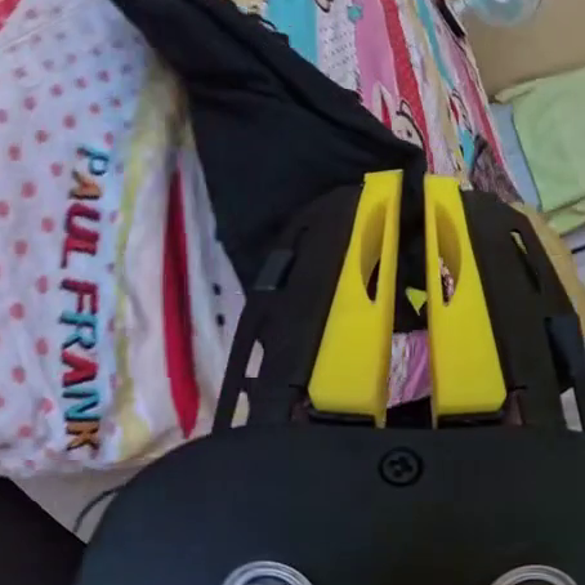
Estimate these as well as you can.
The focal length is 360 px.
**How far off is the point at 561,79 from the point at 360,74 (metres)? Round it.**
Approx. 2.23m.

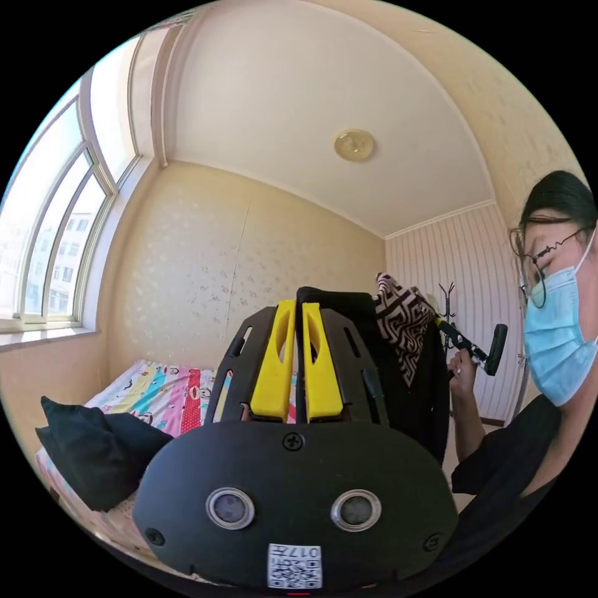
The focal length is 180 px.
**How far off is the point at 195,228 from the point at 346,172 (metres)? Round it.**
Approx. 1.92m.

